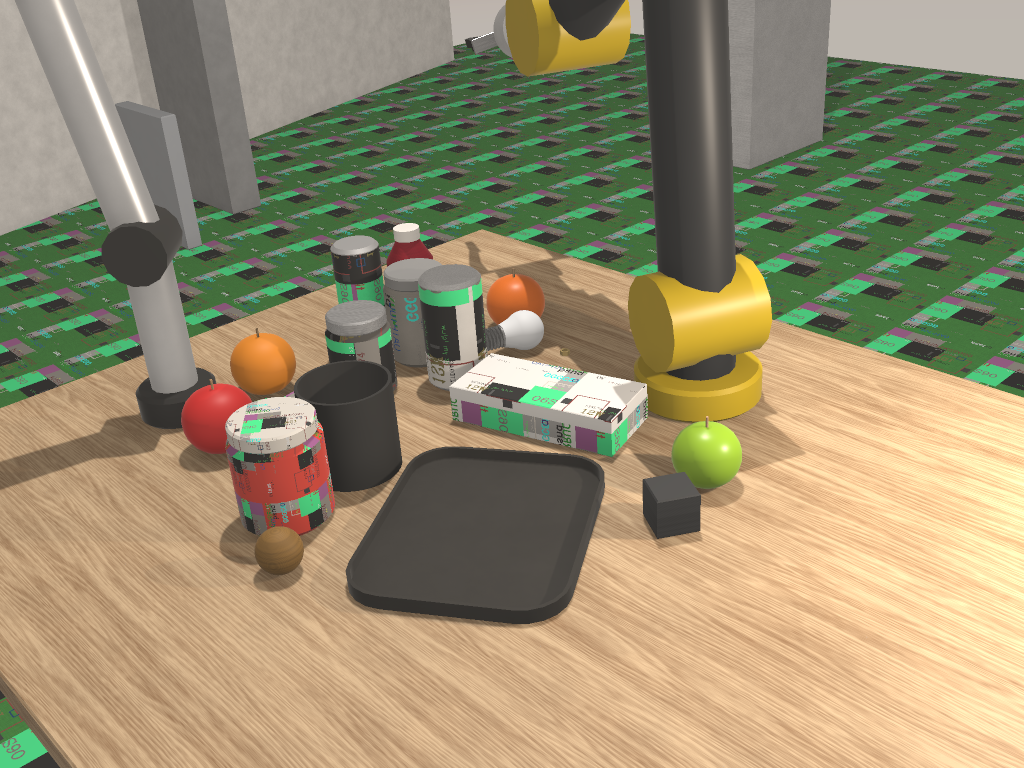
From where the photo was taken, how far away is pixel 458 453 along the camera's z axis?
1.059 meters

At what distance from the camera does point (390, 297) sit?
121.0cm

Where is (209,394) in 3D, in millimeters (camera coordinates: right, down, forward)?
(-292, 10, 1075)

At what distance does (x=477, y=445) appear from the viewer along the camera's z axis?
108.4cm

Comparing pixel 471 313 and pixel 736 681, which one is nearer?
pixel 736 681

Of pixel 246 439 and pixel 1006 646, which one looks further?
pixel 246 439

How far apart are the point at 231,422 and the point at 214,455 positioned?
168mm

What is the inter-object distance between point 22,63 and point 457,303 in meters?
3.444

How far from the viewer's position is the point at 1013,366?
8.634 feet

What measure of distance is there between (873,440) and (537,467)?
1.039 feet

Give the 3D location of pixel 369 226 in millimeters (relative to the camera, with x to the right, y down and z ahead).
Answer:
(-490, -541, 3826)

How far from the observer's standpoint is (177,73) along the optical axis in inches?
155.84

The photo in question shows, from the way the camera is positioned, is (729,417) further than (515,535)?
Yes

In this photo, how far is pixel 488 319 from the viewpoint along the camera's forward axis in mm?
1348

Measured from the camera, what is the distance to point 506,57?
621.9 centimetres

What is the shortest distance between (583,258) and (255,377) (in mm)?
2340

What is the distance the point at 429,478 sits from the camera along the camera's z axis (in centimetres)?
103.1
